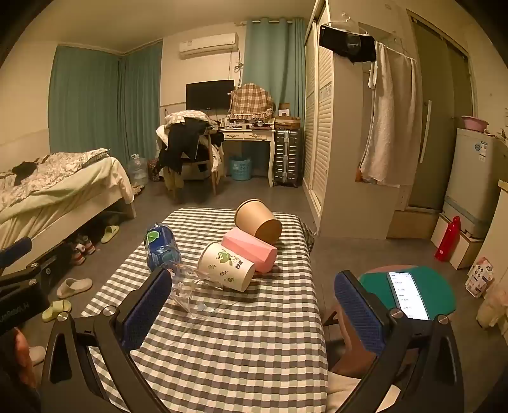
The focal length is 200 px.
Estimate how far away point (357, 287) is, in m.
0.080
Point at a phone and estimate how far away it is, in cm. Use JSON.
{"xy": [404, 290], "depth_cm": 31.1}
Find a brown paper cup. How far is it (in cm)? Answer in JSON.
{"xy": [254, 218], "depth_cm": 41.3}
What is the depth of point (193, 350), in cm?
20.2
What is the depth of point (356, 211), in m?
1.251
